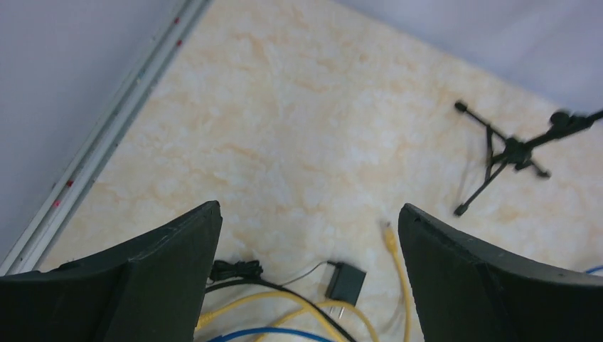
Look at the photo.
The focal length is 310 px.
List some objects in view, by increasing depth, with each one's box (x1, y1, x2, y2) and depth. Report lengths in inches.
1. black cable connector: [209, 260, 263, 281]; 14.3 in
2. black power adapter: [326, 262, 366, 306]; 14.9 in
3. yellow cable: [384, 222, 411, 342]; 16.7 in
4. black tripod: [454, 100, 603, 217]; 16.9 in

